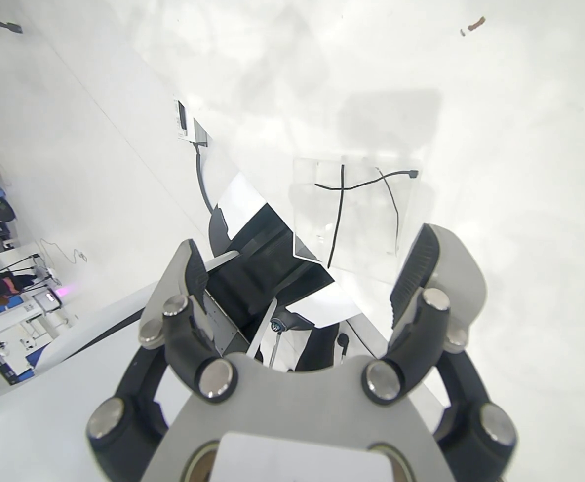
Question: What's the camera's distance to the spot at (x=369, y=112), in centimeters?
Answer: Approximately 16.4 cm.

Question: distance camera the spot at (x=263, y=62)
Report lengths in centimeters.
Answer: Close to 18.7 cm.

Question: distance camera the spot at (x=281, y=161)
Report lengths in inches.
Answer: Estimated at 8.7 in.

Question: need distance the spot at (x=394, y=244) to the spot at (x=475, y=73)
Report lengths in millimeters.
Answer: Looks like 135 mm.

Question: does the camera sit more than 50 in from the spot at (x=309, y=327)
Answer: no

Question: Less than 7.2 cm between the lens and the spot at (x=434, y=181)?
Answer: no

